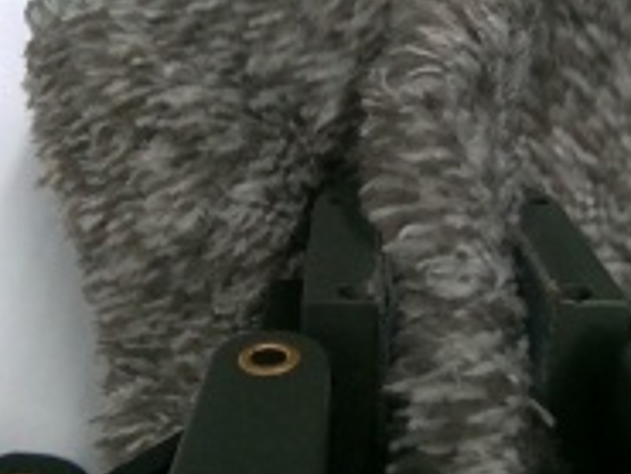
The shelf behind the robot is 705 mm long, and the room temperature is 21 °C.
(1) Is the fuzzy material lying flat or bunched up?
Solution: Bunched up in folds
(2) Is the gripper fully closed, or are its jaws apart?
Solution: Partly open, jaws apart
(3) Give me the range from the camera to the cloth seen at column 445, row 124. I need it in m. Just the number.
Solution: 0.083
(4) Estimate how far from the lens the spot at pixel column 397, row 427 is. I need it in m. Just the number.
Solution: 0.076
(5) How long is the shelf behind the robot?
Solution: The shelf behind the robot is 705 mm long.
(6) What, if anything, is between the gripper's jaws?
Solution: A fold of fuzzy grey-brown material is between the jaws.
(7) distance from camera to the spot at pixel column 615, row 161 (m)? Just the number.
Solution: 0.101
